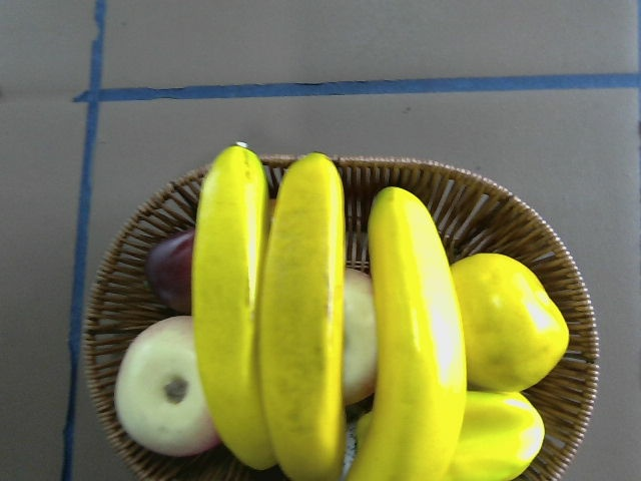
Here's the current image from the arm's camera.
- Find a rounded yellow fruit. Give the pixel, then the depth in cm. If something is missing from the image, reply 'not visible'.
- (507, 322), 23.7 cm
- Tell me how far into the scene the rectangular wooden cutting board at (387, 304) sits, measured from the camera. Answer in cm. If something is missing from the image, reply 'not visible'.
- not visible
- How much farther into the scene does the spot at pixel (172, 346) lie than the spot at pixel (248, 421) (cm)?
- 3.5 cm.
